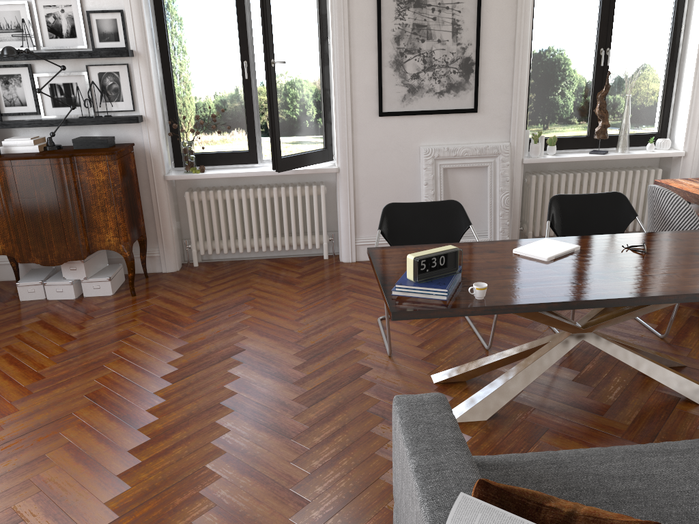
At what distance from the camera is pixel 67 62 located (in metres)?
5.03

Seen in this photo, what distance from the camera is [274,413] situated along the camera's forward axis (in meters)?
3.30

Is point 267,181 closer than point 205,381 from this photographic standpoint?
No

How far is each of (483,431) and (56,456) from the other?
7.00 ft

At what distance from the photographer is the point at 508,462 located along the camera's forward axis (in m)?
2.23

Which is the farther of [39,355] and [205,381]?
[39,355]

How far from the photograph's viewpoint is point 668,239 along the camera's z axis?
11.7 ft

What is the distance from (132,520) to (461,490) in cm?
156

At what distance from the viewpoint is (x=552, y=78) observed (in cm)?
565

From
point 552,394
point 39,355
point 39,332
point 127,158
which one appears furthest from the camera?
point 127,158

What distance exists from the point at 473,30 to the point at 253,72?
1959 mm

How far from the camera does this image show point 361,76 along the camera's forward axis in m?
5.24

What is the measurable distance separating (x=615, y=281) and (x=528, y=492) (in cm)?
166

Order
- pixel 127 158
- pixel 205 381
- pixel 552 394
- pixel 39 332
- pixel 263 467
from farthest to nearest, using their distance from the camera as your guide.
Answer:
pixel 127 158, pixel 39 332, pixel 205 381, pixel 552 394, pixel 263 467

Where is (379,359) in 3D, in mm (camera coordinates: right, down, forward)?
(193, 539, 3853)

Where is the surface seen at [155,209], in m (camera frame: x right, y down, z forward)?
(-1.75, -0.60, 5.45)

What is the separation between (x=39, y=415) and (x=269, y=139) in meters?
5.94

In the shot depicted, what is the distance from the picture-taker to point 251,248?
587cm

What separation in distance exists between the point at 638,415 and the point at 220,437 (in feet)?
7.14

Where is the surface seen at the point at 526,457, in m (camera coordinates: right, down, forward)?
(0.66, 0.68, 2.26)

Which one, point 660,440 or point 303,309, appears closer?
point 660,440

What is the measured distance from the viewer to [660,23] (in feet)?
18.2

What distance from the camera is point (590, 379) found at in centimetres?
353
